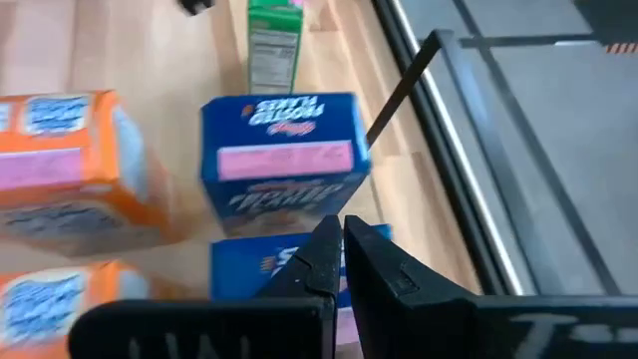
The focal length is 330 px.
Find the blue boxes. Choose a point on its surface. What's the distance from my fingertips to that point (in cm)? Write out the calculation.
Where the fingertips would meet: pixel (348, 233), depth ≈ 10.9 cm
Blue boxes: pixel (284, 164), depth ≈ 13.4 cm
Forward = object depth - fingertip depth = 13.4 - 10.9 = 2.5 cm
Right of the fingertips ≈ -2.4 cm
Down from the fingertips ≈ -2.4 cm
Straight-line distance = √(forward² + right² + down²) = √(2.5² + (-2.4)² + (-2.4)²) = 4.2 cm
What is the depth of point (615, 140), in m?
1.624
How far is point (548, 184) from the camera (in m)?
1.451
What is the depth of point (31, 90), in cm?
30.5
